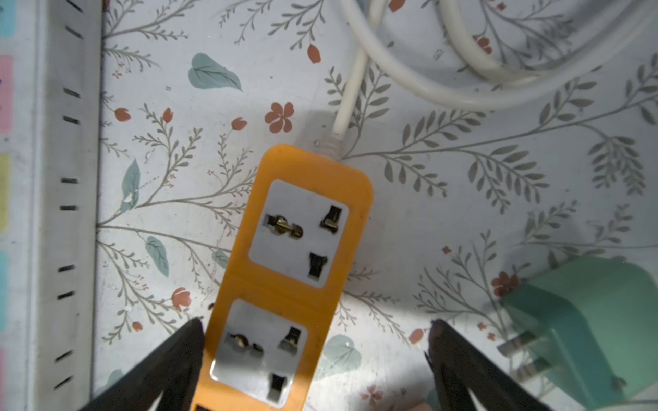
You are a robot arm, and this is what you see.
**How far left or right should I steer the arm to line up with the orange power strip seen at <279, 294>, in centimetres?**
1.7 centimetres to the left, approximately.

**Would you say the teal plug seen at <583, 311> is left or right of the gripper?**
I'd say right.

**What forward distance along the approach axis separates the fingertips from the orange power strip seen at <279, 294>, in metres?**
Close to 0.007 metres.

